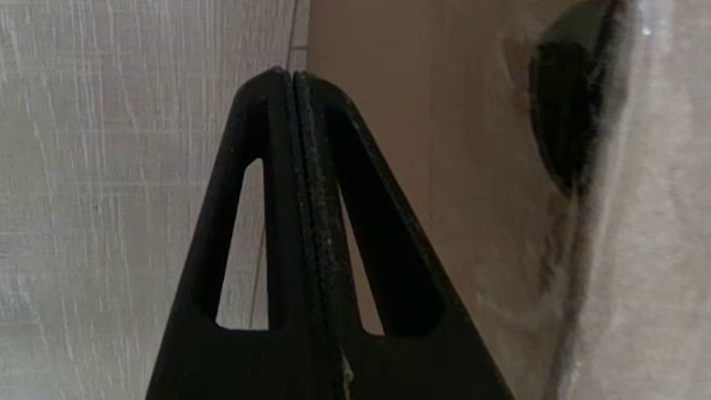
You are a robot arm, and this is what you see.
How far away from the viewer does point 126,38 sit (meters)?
0.221 m.
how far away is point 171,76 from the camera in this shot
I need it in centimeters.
23.4 cm.
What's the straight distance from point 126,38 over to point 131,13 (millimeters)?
8 mm.
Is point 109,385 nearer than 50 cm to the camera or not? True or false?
True.
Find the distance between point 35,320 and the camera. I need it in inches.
10.6 in.
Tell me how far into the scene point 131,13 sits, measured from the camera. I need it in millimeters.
217 mm.
